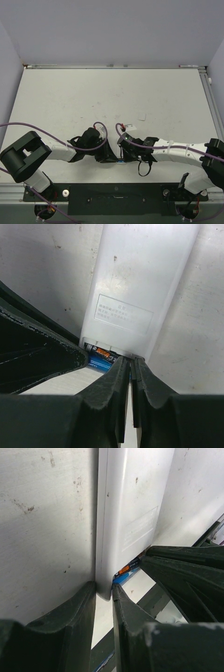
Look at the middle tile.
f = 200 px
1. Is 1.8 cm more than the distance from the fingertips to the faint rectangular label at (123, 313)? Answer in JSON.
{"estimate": false}
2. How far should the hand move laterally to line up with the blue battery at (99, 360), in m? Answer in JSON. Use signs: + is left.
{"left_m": 0.023}
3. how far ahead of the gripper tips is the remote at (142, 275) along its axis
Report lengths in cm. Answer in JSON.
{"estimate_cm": 2.6}
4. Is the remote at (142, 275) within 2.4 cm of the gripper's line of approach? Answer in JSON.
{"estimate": false}
